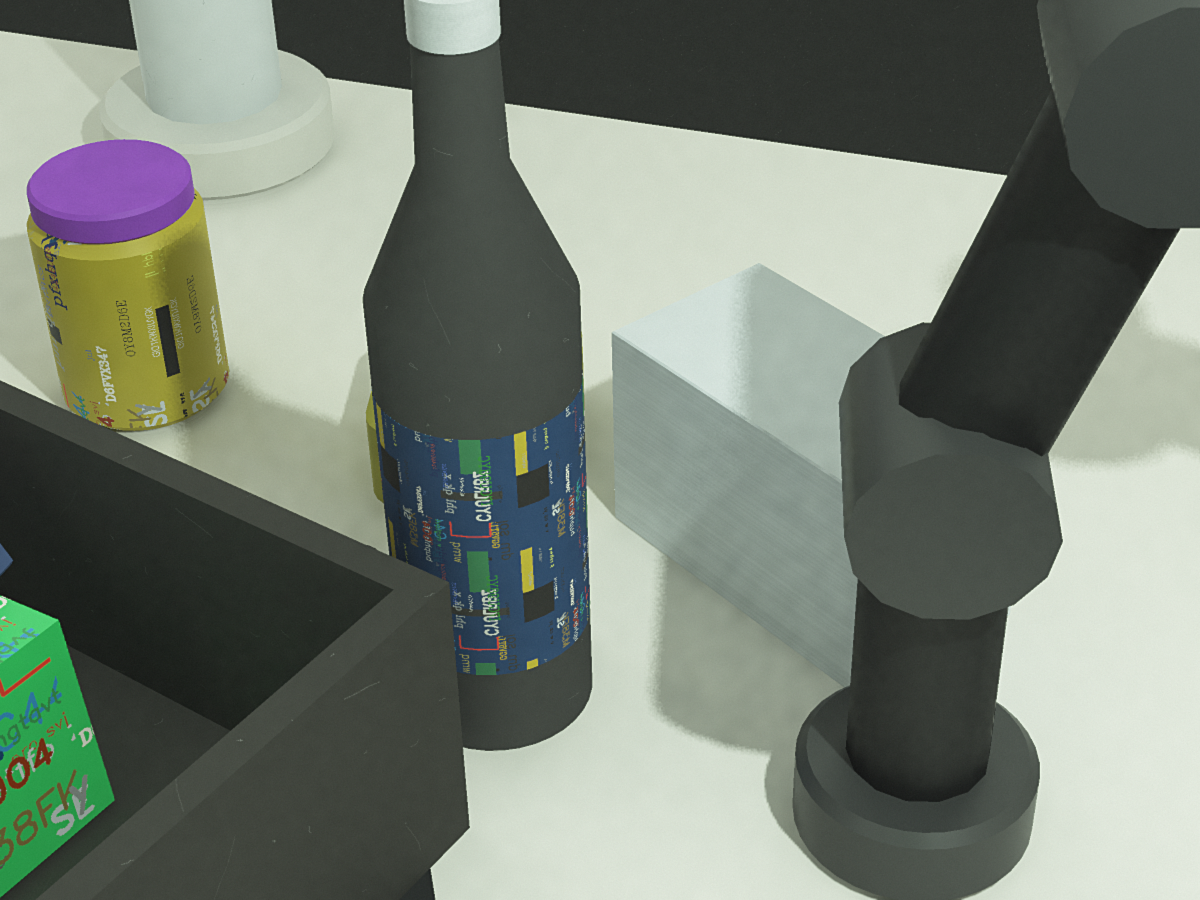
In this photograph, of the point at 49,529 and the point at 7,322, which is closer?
the point at 49,529

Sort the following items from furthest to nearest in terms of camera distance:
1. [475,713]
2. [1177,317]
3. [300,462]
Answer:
[1177,317], [300,462], [475,713]

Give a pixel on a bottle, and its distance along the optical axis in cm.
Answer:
(483, 393), 70.2 cm

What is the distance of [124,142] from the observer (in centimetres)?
95.9

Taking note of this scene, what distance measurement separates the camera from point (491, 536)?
739 millimetres

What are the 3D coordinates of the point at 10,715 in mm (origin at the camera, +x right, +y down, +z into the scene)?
(-206, 93, 722)

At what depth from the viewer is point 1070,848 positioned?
0.76 meters

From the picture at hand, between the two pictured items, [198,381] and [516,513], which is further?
[198,381]

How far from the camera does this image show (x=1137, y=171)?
0.56 meters

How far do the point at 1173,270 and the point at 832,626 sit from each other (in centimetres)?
36.6

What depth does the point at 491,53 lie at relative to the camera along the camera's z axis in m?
0.66

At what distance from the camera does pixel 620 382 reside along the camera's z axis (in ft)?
2.85

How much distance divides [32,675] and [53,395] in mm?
303

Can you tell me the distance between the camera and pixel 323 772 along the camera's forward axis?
0.67 m

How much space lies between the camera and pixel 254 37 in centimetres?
113.6

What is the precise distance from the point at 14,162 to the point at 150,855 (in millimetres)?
680

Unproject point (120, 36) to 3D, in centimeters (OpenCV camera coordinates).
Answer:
(-71.9, -62.0, 310.5)

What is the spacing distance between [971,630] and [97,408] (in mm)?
462
